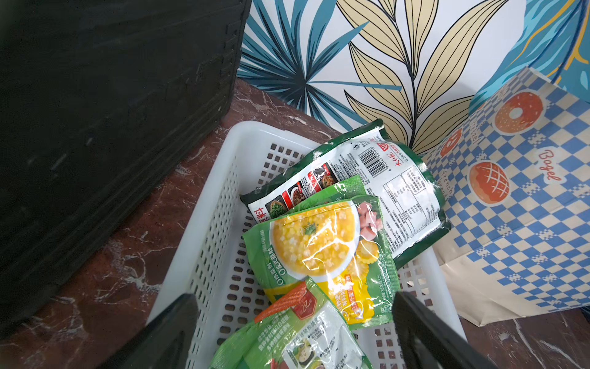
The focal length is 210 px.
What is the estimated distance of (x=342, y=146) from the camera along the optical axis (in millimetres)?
271

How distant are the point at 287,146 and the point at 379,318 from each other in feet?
0.681

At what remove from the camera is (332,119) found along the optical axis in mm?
553

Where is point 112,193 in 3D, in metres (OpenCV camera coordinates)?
(-0.162, 0.008, 0.183)

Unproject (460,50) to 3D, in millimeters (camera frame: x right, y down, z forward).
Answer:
(335, -251, 415)

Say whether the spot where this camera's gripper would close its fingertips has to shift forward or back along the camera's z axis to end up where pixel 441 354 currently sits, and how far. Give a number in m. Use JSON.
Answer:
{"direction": "back", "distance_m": 0.030}

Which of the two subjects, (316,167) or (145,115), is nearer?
(145,115)

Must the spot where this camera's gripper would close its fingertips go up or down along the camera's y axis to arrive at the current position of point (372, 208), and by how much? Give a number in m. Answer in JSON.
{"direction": "up", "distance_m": 0.026}

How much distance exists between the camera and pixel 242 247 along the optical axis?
26.8 centimetres

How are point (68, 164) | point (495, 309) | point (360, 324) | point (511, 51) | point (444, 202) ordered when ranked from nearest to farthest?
point (68, 164)
point (360, 324)
point (444, 202)
point (495, 309)
point (511, 51)

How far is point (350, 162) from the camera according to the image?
0.855 feet

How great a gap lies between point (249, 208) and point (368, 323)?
173mm

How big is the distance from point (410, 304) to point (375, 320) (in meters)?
0.161

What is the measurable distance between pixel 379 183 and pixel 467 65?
15.75 inches

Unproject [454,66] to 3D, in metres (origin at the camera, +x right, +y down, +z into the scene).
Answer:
(0.338, -0.231, 0.434)

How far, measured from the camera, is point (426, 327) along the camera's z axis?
0.237 feet

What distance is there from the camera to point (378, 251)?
22.1cm

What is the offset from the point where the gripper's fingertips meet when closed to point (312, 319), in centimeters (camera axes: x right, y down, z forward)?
(1.8, 7.4, 10.5)

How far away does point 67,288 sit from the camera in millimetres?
185

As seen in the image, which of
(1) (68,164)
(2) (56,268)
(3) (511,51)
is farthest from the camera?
(3) (511,51)

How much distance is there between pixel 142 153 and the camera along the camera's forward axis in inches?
7.77

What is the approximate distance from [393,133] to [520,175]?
0.343 metres

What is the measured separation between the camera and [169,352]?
7.9cm

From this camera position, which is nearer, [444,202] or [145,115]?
[145,115]

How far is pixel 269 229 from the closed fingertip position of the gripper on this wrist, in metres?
0.143

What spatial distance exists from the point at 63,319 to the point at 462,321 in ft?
1.704

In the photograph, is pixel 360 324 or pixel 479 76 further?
pixel 479 76
